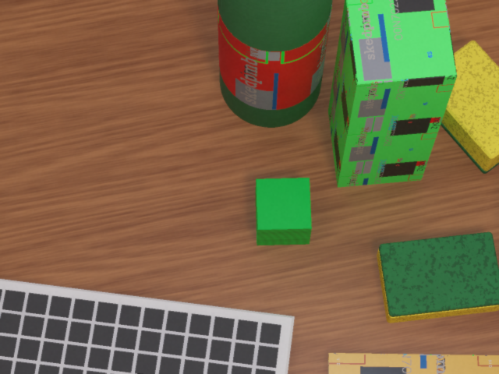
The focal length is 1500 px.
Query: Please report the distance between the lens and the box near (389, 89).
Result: 3.5 feet
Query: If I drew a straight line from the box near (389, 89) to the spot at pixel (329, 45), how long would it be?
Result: 0.8 feet
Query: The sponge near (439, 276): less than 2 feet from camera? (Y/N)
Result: N
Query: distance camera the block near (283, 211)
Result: 4.0 feet
